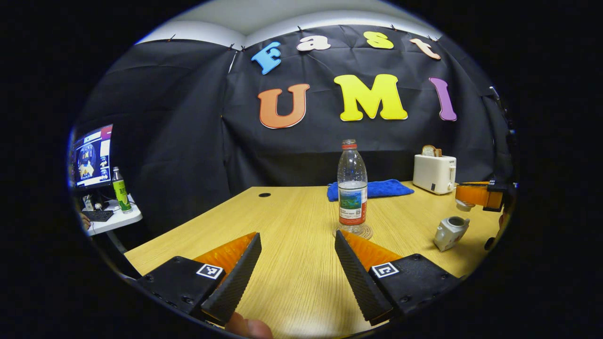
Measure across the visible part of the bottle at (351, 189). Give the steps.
Real size ≈ 5.5 cm
Opposite edges: (337, 190), (367, 188)
Apparent size = √((367 - 337)² + (190 - 188)²) = 30 px
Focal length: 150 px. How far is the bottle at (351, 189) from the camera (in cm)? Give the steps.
Distance = focal length · real size / apparent size = 150 · 5.5 / 30 = 27.5 cm
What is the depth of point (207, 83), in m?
0.638
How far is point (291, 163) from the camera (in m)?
0.746
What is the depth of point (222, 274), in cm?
6.1
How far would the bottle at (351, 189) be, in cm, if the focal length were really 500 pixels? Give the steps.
Distance = focal length · real size / apparent size = 500 · 5.5 / 30 = 91.7 cm
